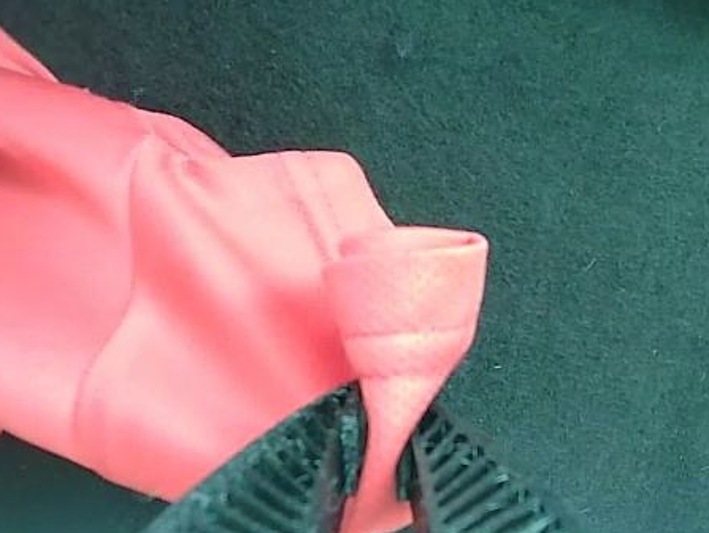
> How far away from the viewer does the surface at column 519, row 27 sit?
Somewhere near 19.6 cm.
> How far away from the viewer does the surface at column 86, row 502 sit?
Somewhere near 22.7 cm.
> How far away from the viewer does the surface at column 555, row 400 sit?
Somewhere near 21.3 cm.
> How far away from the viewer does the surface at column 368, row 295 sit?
Somewhere near 12.3 cm.
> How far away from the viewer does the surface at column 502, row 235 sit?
Somewhere near 20.6 cm.
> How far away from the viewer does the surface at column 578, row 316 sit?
Somewhere near 20.8 cm.
